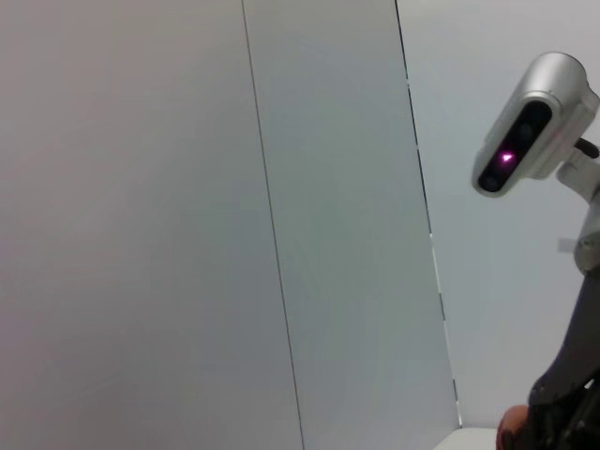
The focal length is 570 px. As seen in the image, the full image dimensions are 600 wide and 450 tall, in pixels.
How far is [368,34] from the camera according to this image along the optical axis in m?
0.910

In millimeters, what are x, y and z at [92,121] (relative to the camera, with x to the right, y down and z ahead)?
(-178, -94, 510)

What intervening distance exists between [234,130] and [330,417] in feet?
1.226

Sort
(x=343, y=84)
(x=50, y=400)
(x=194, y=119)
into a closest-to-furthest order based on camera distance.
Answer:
(x=50, y=400) < (x=194, y=119) < (x=343, y=84)

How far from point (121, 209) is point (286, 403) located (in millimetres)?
300

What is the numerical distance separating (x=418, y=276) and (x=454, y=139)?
0.771 ft

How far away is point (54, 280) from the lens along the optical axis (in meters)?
0.466

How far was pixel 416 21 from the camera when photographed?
97.1 centimetres

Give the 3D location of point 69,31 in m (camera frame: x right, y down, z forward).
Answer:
(-0.195, -0.171, 0.502)

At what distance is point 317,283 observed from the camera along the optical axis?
2.406 ft

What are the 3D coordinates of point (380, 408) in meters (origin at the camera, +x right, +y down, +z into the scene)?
(0.121, 0.255, 0.808)

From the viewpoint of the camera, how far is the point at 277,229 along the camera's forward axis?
27.06 inches

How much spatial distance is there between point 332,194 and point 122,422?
40.9 cm

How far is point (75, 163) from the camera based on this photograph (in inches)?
19.38

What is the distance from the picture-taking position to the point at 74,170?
49.1cm

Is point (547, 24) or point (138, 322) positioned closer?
point (138, 322)

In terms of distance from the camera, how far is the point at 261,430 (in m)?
0.624

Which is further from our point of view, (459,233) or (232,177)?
(459,233)

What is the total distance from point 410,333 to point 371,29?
0.486 meters

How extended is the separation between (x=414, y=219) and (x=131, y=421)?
1.944ft

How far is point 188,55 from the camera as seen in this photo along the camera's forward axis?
0.607 metres

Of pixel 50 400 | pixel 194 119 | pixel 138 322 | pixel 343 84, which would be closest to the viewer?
pixel 50 400

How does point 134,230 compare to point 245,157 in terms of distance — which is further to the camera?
point 245,157
